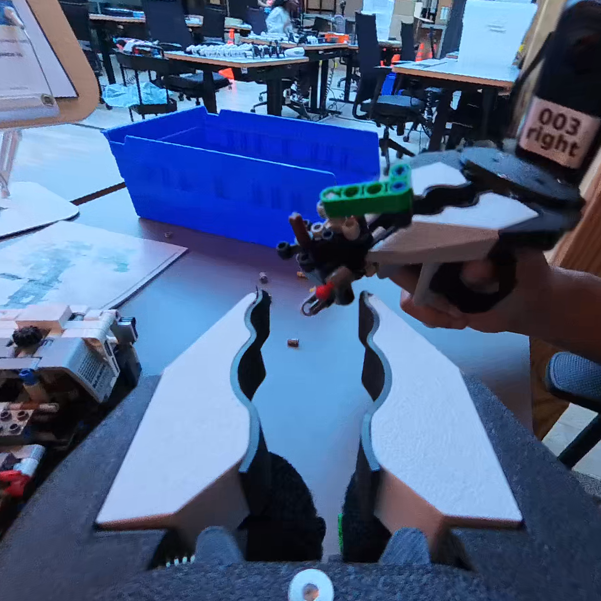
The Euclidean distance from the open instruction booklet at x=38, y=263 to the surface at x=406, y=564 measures 18.1in.
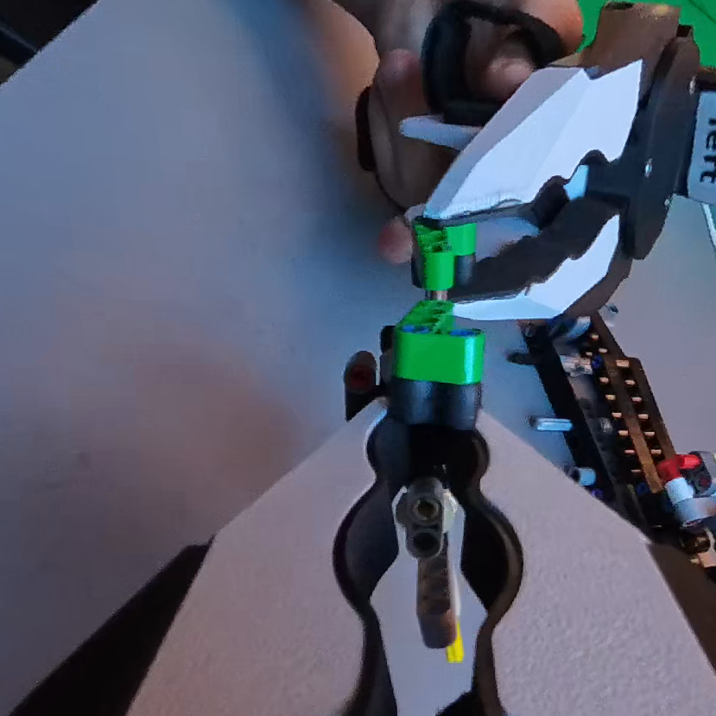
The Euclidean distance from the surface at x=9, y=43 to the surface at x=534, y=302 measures 11.2in.
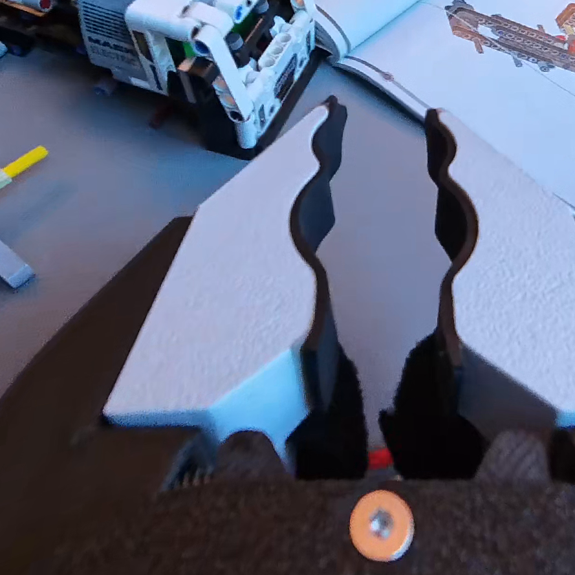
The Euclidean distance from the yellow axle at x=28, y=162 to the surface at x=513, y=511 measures 8.2in.
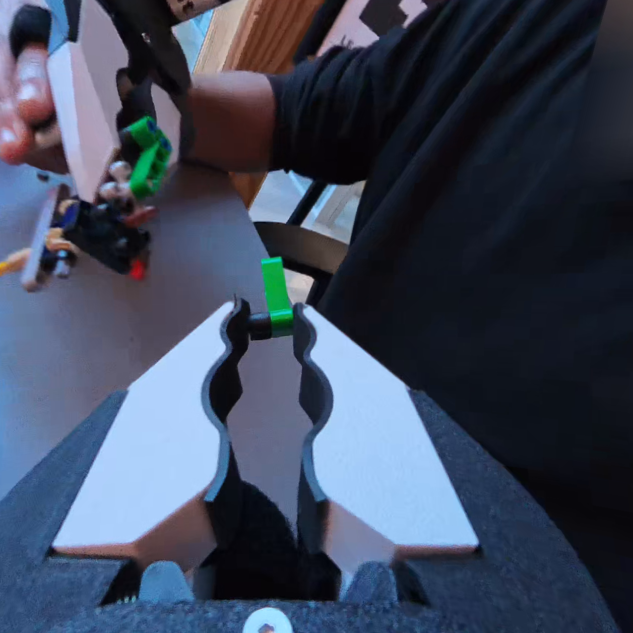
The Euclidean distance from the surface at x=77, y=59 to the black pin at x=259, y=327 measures 5.0in.
